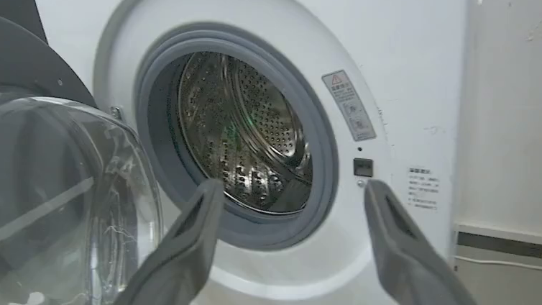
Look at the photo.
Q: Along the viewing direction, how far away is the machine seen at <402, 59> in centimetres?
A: ~31.7 cm
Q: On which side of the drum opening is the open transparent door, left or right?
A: Left
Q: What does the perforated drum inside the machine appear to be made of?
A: Shiny metal
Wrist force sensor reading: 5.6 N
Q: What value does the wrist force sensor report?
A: 5.6 N
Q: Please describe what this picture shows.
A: The picture shows a white front-loading washing machine with its door open and its metal drum visible, viewed from between two dark gripper fingers.
